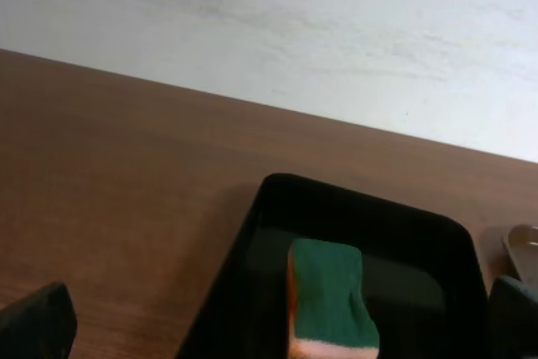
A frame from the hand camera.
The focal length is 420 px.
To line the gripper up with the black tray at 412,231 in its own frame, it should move 12 cm right and 16 cm down.
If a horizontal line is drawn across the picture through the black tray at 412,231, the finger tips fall below it.
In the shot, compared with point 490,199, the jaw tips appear lower.
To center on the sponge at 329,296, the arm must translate right.
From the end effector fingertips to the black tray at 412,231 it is 31 cm.
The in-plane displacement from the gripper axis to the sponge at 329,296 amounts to 3 cm right and 15 cm down.
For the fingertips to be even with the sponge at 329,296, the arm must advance 15 cm.
